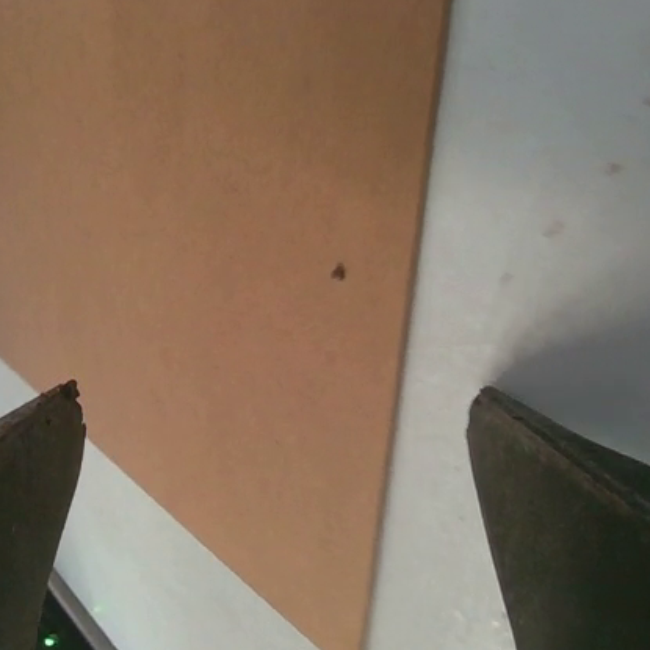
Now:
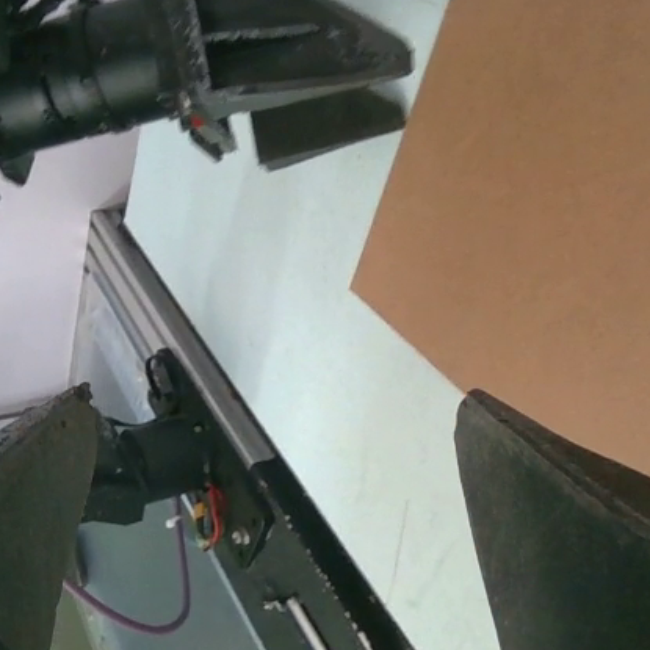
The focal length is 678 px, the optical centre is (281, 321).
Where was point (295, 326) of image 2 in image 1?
[94, 547]
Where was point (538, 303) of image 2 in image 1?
[274, 585]
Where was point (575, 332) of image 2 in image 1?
[315, 626]
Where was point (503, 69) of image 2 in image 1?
[159, 333]
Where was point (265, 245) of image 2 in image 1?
hidden
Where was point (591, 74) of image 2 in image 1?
[233, 358]
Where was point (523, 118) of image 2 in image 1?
[194, 389]
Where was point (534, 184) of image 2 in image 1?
[228, 462]
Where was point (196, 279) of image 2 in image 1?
hidden
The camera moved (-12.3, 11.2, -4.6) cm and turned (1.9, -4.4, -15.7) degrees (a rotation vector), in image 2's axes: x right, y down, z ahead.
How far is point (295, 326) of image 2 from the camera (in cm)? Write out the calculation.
In image 1: (94, 547)
Lens distortion: small
Corrected for the turn = (94, 547) rotated by (-1.9, 4.4, 15.7) degrees = (91, 515)
Parallax in x = 91 - 295 = -204 px
Pixels from centre = 91 - 281 = -190 px
Depth = (focal length * move right - pixels from centre * move ahead) / parallax = (678 * (-12.3) - (-190) * (-4.6)) / (-204) = (-8339.4 - 874) / (-204) = -9213.4 / (-204) = 45.2 cm
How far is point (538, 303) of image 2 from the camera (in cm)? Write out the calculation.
In image 1: (274, 585)
Lens distortion: small
Corrected for the turn = (274, 585) rotated by (-1.9, 4.4, 15.7) degrees = (251, 606)
Parallax in y = 606 - 303 = 303 px
Pixels from centre = 606 - 321 = 285 px
Depth = (focal length * move down - pixels from centre * move ahead) / parallax = (678 * 11.2 - 285 * (-4.6)) / 303 = (7593.6 - (-1311)) / 303 = 8904.6 / 303 = 29.4 cm
